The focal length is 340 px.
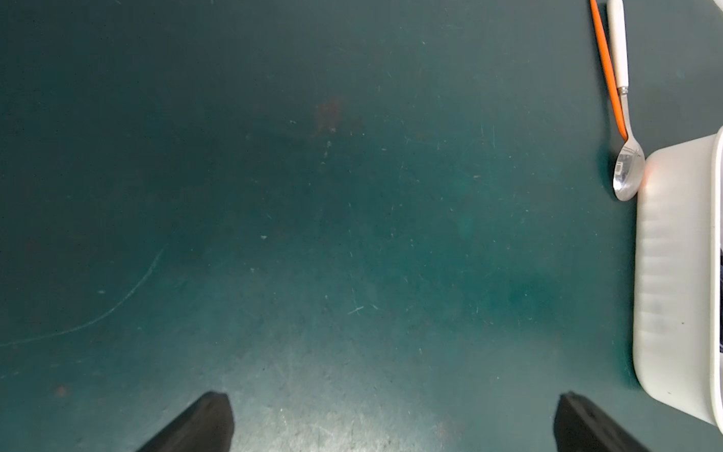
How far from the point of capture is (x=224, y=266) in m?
0.16

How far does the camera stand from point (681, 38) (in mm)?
364

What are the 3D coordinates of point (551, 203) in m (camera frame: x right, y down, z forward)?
(0.149, -0.017, 0.252)

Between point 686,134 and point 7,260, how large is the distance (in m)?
0.55

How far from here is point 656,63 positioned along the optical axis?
33.4cm

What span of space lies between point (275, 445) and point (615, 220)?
0.31 metres

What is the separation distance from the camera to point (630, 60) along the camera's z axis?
1.018ft

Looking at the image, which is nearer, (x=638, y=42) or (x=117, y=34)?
(x=117, y=34)

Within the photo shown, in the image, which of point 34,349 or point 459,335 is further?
point 459,335

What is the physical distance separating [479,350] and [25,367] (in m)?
0.21

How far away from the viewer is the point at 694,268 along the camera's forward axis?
243 mm

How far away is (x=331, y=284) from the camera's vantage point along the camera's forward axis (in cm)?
17.9

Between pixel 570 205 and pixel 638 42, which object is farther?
pixel 638 42

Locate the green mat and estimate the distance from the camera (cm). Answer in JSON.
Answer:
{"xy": [227, 191], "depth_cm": 16.1}

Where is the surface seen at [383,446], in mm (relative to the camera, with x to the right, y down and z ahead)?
(13, 112, 187)

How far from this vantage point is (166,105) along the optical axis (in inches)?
6.01

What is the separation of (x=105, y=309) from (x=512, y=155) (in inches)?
9.44

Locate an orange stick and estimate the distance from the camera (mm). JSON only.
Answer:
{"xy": [602, 45], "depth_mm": 282}

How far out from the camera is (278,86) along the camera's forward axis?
17.1 cm
